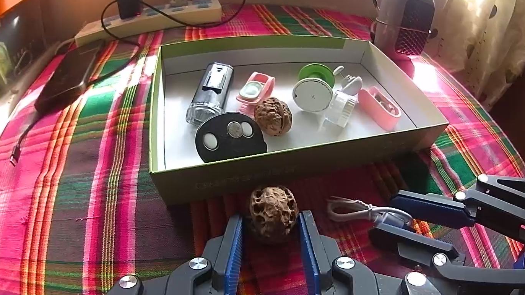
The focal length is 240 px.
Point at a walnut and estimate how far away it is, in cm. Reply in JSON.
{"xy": [273, 208], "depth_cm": 10.9}
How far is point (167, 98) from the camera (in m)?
0.19
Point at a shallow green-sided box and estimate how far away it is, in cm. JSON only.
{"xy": [315, 147], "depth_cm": 12.7}
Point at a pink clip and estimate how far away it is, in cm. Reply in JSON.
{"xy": [377, 106], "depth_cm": 19.7}
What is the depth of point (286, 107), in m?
0.17
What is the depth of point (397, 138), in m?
0.15
